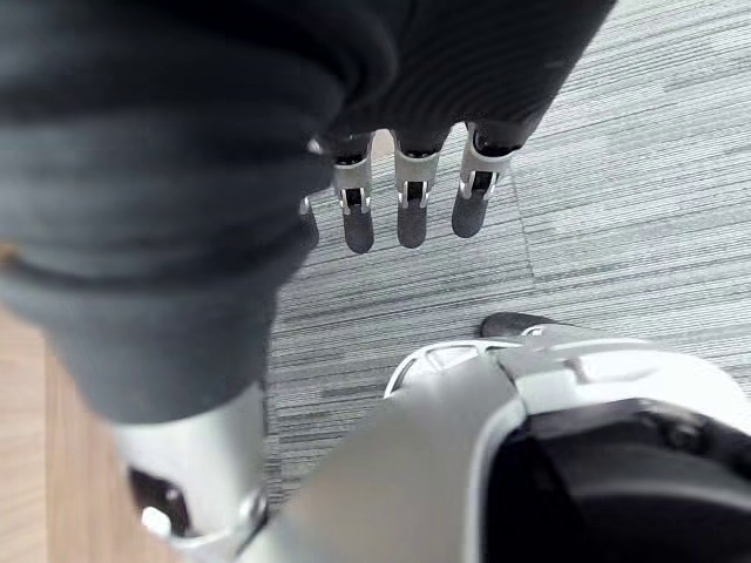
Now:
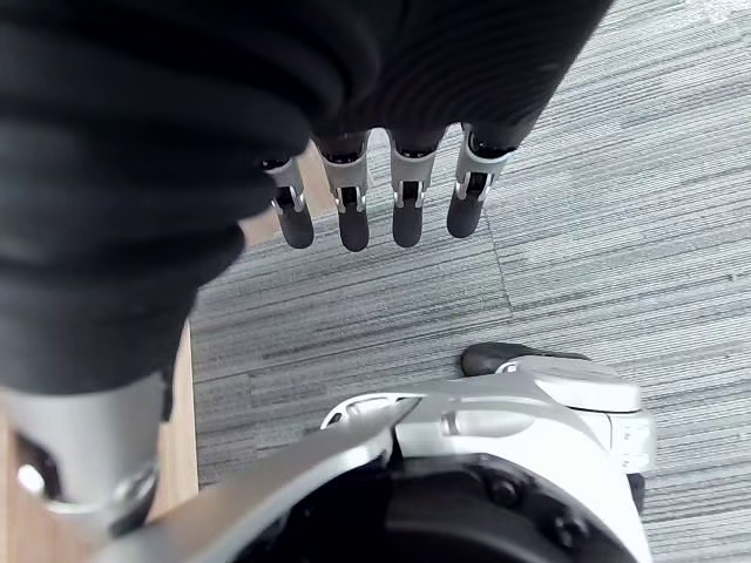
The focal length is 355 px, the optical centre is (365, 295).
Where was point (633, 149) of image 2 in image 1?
[675, 114]
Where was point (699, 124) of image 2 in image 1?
[747, 90]
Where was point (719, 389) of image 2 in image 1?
[747, 369]
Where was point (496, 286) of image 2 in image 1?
[520, 256]
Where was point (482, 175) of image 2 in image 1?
on the gripper
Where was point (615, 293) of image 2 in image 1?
[645, 267]
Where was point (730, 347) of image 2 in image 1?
out of view
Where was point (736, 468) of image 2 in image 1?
out of view
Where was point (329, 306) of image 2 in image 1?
[348, 273]
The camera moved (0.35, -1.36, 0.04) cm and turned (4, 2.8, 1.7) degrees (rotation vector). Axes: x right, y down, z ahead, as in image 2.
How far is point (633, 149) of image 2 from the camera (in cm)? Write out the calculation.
Match in image 1: (675, 114)
Lens distortion: small
Without the rotation = (675, 114) rotated by (-4, -2.8, -1.7) degrees = (632, 142)
Shift in y = 142 - 149 = -7 px, too small to triangulate
Depth ≈ 54.0 cm
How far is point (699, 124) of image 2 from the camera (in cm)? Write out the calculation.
Match in image 1: (747, 90)
Lens distortion: too large to triangulate
Depth ≈ 52.3 cm
